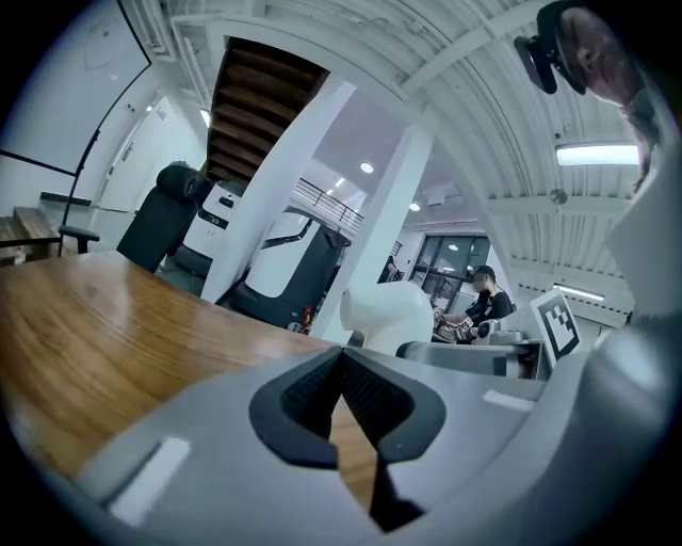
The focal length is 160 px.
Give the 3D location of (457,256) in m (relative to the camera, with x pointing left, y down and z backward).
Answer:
(-4.799, -0.562, -5.678)

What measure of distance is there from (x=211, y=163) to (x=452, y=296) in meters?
7.69

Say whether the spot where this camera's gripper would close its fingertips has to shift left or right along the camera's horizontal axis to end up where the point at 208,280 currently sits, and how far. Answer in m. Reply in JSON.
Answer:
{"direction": "left", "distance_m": 0.909}

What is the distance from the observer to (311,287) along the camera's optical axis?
1.42 meters

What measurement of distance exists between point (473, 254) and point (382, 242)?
6304 mm

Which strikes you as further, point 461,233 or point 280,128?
point 461,233

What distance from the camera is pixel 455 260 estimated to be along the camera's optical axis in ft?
18.68

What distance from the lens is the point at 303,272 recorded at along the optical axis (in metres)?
1.37

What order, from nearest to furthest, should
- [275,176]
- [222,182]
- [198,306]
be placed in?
[198,306] → [275,176] → [222,182]

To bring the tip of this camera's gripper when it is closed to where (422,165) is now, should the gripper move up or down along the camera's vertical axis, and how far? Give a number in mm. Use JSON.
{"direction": "up", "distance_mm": 945}

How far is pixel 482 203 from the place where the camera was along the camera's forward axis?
5.533 ft

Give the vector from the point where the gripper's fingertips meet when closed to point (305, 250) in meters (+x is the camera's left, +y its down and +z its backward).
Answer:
(0.303, -0.228, -1.247)

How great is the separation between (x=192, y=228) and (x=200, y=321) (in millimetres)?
1662

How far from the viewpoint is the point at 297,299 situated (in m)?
1.37

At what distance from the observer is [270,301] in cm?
128.9

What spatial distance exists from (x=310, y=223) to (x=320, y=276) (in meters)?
0.48

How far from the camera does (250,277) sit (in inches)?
51.60

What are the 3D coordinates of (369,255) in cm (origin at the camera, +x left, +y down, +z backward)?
(-19.9, -10.1, -106.8)

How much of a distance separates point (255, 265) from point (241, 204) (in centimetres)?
56.9

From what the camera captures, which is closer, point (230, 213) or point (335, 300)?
point (335, 300)

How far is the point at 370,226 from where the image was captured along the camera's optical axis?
1.10 metres

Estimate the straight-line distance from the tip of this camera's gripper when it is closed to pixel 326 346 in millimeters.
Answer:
508

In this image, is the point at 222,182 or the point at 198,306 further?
the point at 222,182

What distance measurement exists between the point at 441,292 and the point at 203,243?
277.24 inches

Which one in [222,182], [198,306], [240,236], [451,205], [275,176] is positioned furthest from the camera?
[451,205]

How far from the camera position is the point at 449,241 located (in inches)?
245.45

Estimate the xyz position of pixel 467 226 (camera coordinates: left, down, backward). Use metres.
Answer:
(-5.136, -1.761, -5.365)
